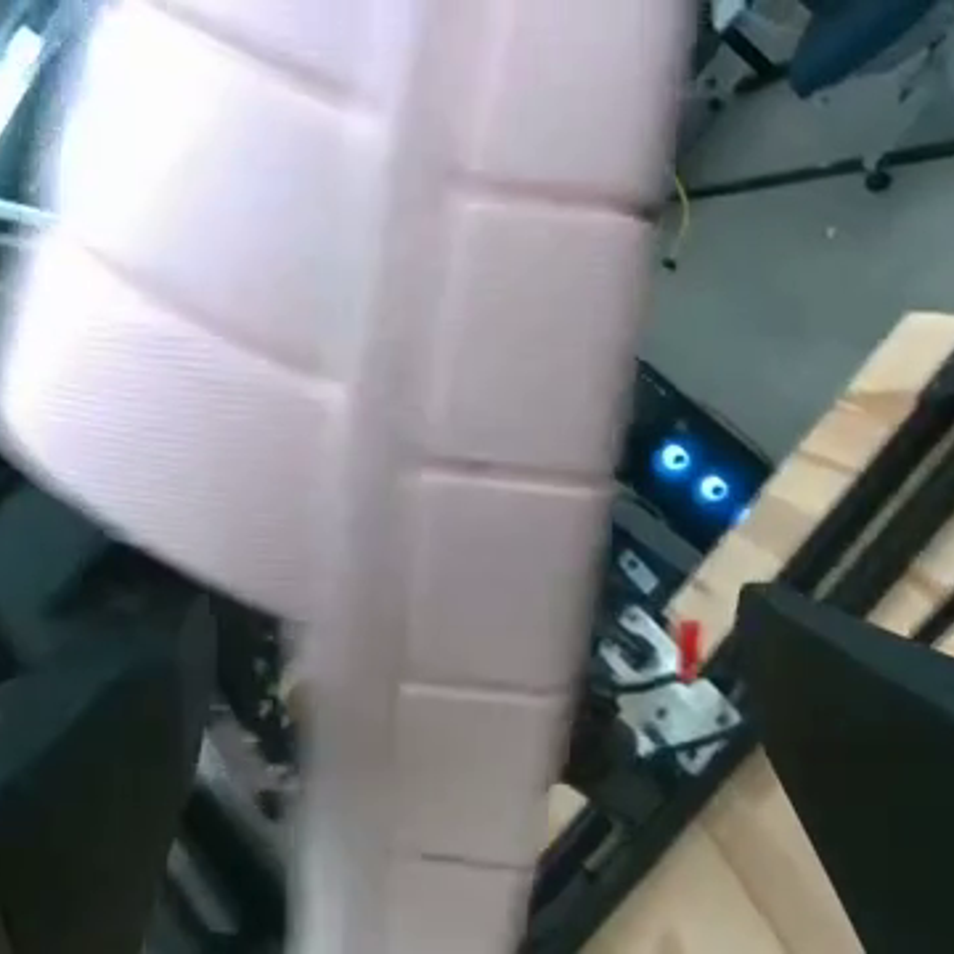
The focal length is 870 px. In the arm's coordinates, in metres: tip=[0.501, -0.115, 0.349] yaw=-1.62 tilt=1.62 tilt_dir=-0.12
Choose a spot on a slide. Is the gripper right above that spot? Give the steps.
Slide: pixel (369, 398)
Going straight down, the gripper lands: right of the image
Offset right in the image ≈ 0.016 m (measured in the arm's xy plane; from this camera angle, the point appears left of the landing spot)
Offset up in the image ≈ -0.021 m
Image right, in the arm's axes = (cos(yaw), sin(yaw)) = (cos(-1.62), sin(-1.62)) = (-0.049, -0.999)
Image up, in the arm's axes = (-sin(yaw), cos(yaw)) = (0.999, -0.049)
Move = offset right × image right + offset up × image up = 0.016 × (-0.049, -0.999) + (-0.021) × (0.999, -0.049) = (-0.022, -0.015) m
Target = tip + move = (0.501, -0.115) + (-0.022, -0.015) = (0.479, -0.130) m
Distance to move = √((-0.022)² + (-0.015)²) = 0.027 m
Lined up (within 0.02 m)? 0.027 ≥ 0.02, so no
